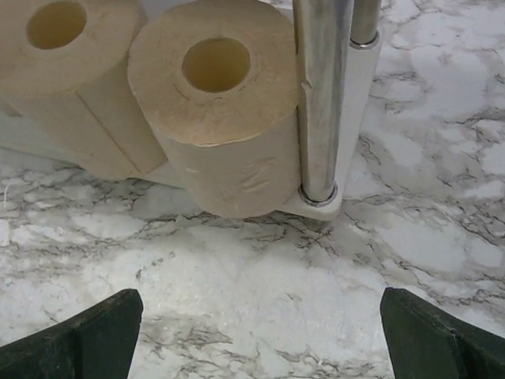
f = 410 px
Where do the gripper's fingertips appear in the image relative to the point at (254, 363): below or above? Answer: Above
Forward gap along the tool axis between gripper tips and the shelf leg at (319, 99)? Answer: 10.7 cm
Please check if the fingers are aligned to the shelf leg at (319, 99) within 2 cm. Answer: No
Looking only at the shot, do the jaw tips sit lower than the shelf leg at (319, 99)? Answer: Yes
